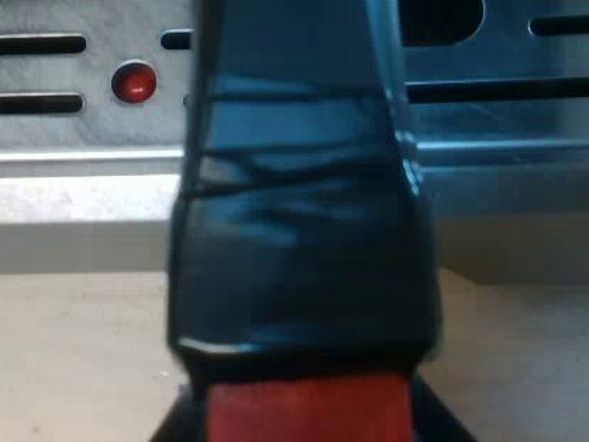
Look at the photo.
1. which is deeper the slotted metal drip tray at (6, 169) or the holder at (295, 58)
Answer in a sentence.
In terms of distance to the camera, between the slotted metal drip tray at (6, 169) and the holder at (295, 58) the larger belongs to the slotted metal drip tray.
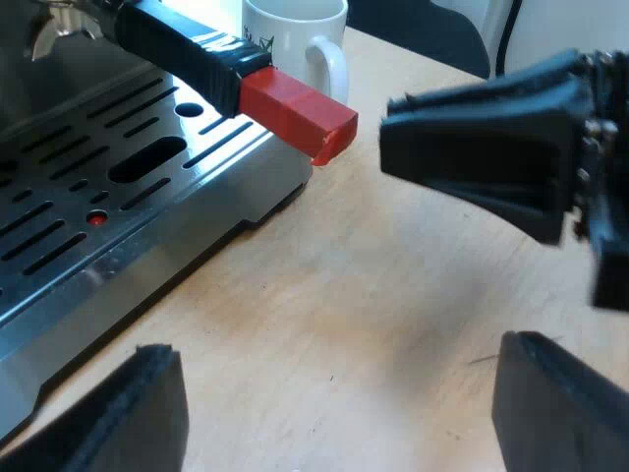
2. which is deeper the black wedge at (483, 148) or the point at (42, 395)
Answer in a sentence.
In terms of distance to the camera, between the black wedge at (483, 148) and the point at (42, 395) the larger belongs to the point at (42, 395).
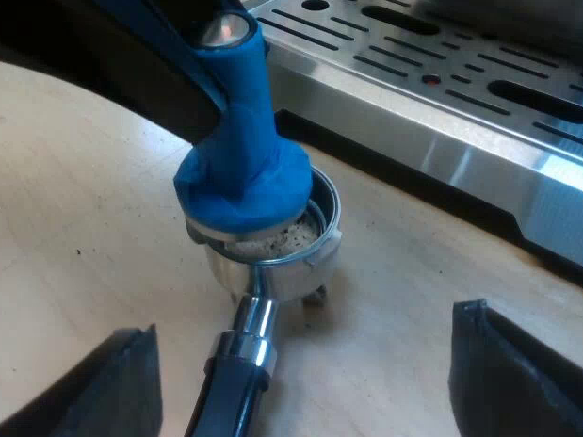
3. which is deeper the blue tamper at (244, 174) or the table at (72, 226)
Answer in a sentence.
In terms of distance to the camera, between the blue tamper at (244, 174) and the table at (72, 226) the larger belongs to the table.
